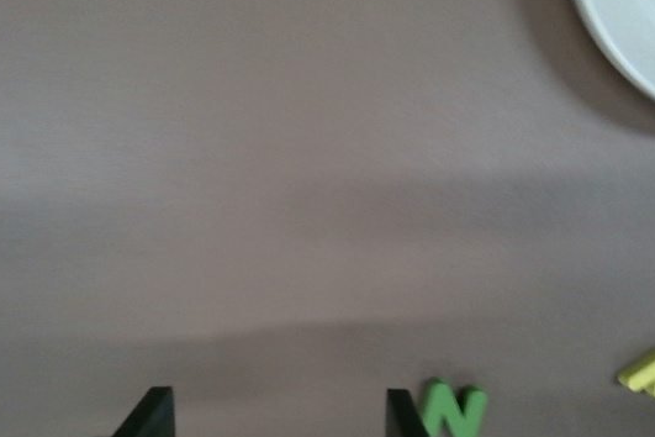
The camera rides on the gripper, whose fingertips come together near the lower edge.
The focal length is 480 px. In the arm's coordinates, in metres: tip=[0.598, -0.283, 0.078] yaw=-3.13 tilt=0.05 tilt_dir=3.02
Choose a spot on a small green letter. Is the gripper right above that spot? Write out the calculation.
Small green letter: pixel (461, 417)
Going straight down, the gripper lands at: (280, 348)
Offset right in the picture ≈ 0.095 m
Offset up in the picture ≈ -0.039 m
Picture right, in the arm's axes = (cos(yaw), sin(yaw)) = (cos(-3.13), sin(-3.13)) = (-1.000, -0.012)
Picture up, in the arm's axes = (-sin(yaw), cos(yaw)) = (0.012, -1.000)
Move = offset right × picture right + offset up × picture up = 0.095 × (-1.000, -0.012) + (-0.039) × (0.012, -1.000) = (-0.095, 0.038) m
Target = tip + move = (0.598, -0.283) + (-0.095, 0.038) = (0.503, -0.245) m
Length of the move = √((-0.095)² + 0.038²) = 0.102 m
Lined up (within 0.02 m)? 0.102 ≥ 0.02, so no
